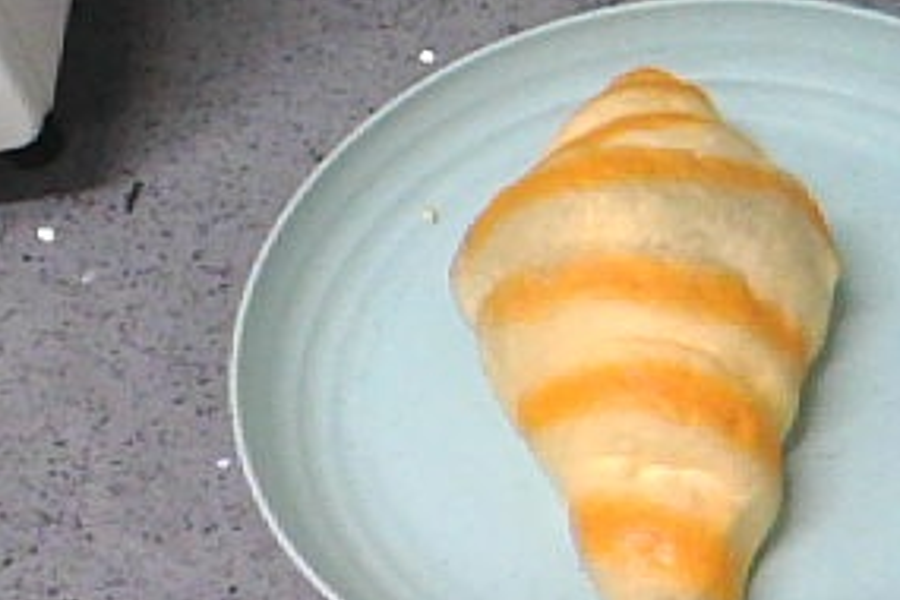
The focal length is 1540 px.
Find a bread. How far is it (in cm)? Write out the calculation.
Location: (645, 285)
Edges: (525, 436), (839, 274)
Size in pixels = sqrt((839 - 525)^2 + (436 - 274)^2) = 353 px
Real size ≈ 7.7 cm
Distance = focal length * real size / size in pixels = 1540 * 7.7 / 353 = 33.6 cm
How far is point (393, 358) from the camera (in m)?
0.382
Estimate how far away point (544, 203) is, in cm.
33.6
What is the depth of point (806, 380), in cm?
35.0
